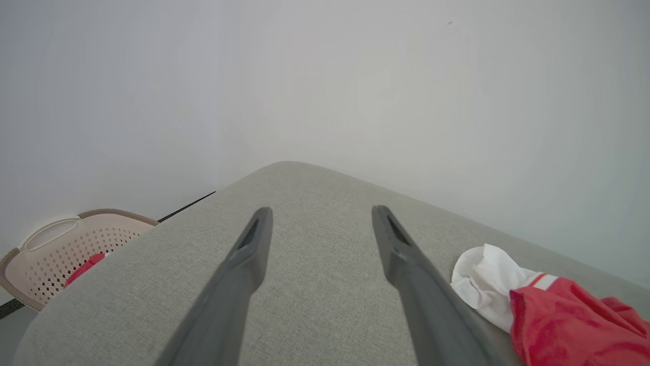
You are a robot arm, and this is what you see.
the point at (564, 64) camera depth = 46 cm
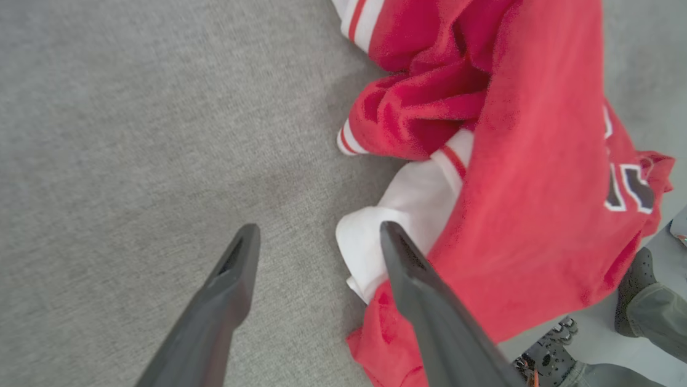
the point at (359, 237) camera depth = 13 cm
